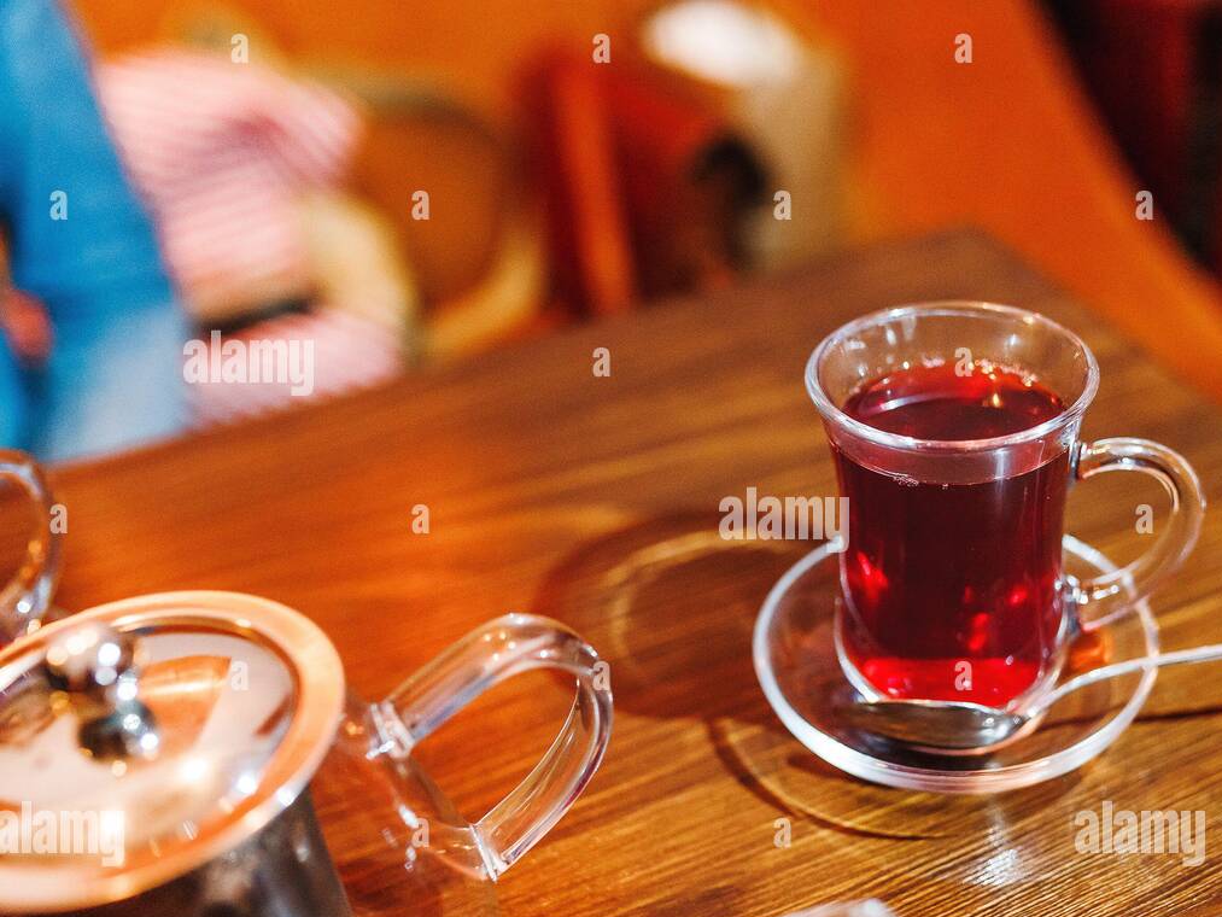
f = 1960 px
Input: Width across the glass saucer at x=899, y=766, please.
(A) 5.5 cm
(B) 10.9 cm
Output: B
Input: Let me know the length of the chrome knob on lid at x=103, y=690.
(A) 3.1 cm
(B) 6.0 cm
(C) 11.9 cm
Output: A
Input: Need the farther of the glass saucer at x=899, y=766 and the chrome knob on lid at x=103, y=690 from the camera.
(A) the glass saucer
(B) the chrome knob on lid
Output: A
